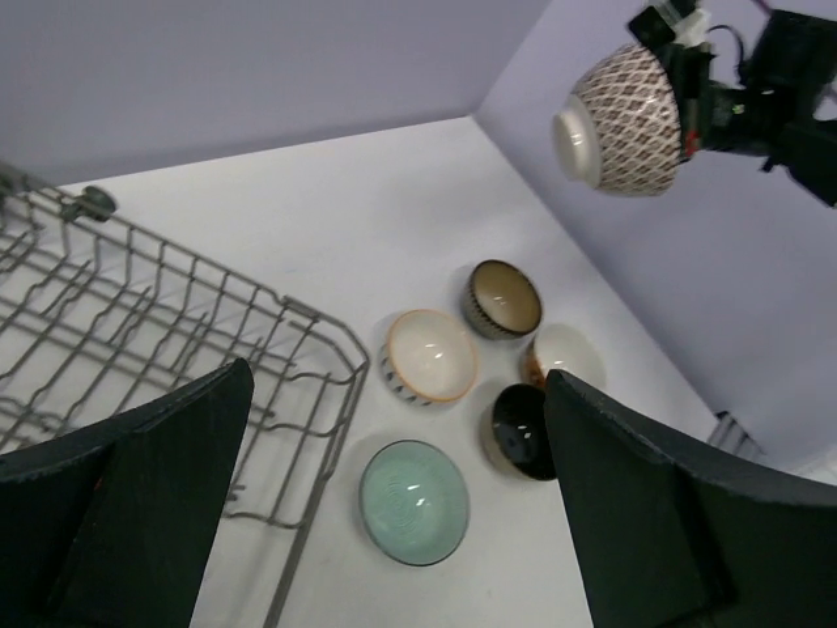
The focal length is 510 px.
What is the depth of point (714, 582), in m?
0.064
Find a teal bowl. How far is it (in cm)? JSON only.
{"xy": [413, 491], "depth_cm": 51.6}
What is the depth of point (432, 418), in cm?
59.3
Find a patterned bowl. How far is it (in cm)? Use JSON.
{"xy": [428, 353], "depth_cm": 62.6}
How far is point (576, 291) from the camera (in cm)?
84.6
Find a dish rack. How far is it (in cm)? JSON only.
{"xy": [118, 314], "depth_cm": 48.6}
